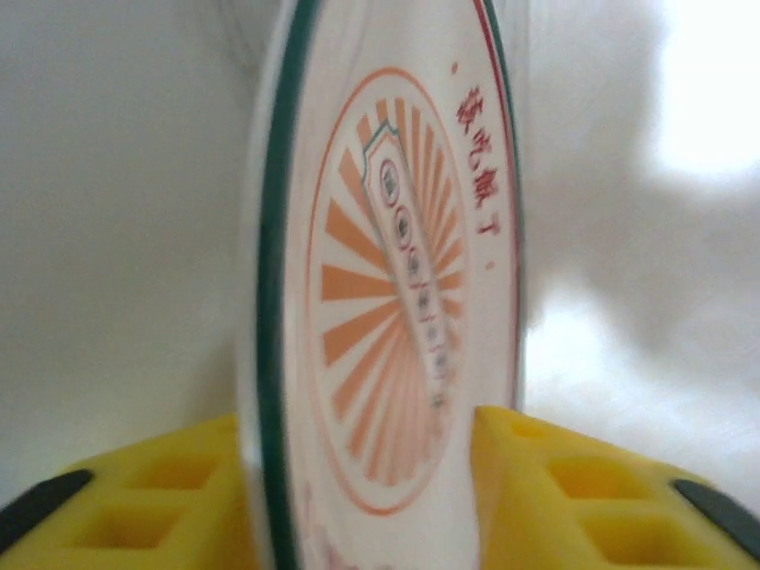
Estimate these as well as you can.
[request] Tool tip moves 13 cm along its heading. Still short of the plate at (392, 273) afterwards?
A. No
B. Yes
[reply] A
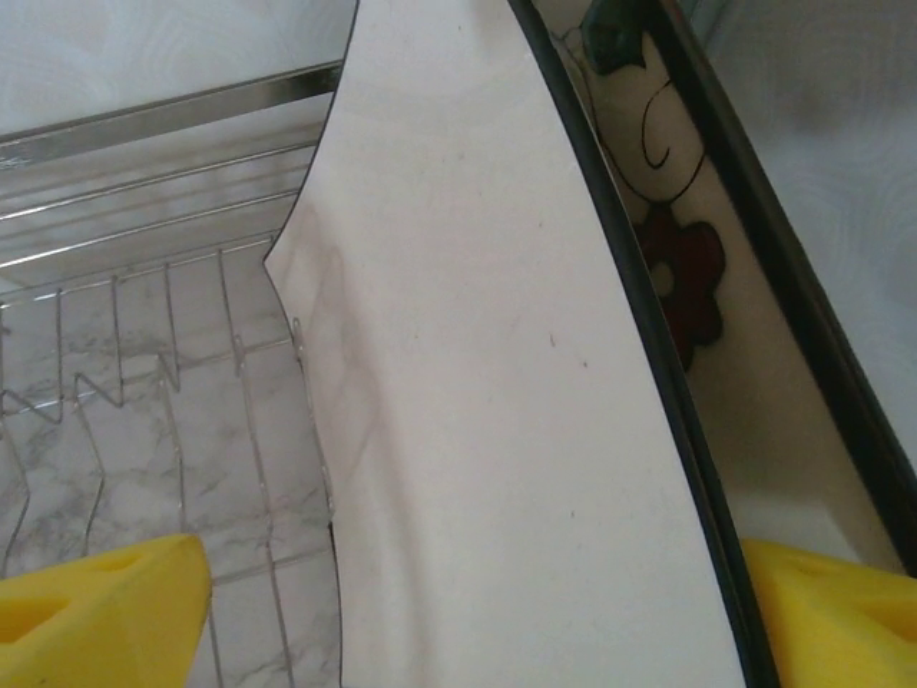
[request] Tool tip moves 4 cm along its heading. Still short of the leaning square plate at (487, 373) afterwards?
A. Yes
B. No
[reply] A
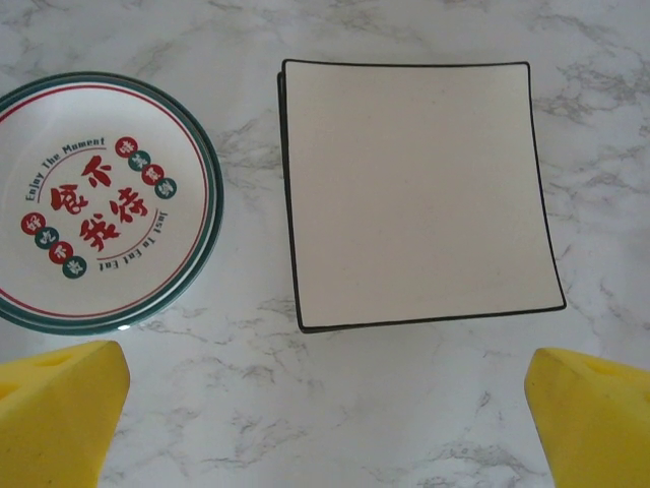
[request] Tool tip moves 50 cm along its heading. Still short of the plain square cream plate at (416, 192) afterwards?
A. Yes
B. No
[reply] B
